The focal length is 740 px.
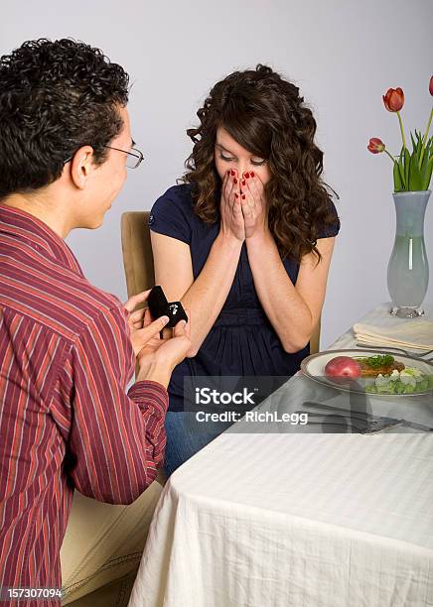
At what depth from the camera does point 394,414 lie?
44.0 inches

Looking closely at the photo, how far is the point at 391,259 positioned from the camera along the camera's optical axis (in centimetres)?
180

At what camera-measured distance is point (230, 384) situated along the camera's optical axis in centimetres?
179

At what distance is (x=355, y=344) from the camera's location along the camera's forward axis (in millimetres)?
1534

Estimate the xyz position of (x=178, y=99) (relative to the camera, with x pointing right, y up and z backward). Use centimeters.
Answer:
(-15, 80, -293)

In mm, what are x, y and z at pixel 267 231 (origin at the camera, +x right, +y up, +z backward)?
(127, 178, -1838)

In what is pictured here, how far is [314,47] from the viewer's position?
10.9 ft

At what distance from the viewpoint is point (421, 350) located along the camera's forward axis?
149cm

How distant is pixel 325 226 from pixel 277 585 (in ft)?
3.81

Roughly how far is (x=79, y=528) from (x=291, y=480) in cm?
44

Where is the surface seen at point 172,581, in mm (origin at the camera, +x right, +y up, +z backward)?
(-51, -324, -864)

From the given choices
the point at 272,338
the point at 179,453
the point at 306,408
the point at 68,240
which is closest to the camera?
the point at 306,408

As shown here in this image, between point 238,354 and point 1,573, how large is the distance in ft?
3.13

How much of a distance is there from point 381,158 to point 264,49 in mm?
777

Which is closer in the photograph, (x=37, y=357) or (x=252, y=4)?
(x=37, y=357)

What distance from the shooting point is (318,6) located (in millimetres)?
3287

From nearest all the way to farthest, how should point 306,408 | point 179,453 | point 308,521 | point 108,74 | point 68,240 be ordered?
point 308,521
point 108,74
point 306,408
point 179,453
point 68,240

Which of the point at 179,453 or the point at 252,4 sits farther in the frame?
the point at 252,4

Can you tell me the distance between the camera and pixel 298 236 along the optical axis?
1.80 metres

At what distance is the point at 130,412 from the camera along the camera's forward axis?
93 centimetres

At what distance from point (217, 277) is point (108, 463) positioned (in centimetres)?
87

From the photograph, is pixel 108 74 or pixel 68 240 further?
pixel 68 240

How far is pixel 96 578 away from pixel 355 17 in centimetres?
290
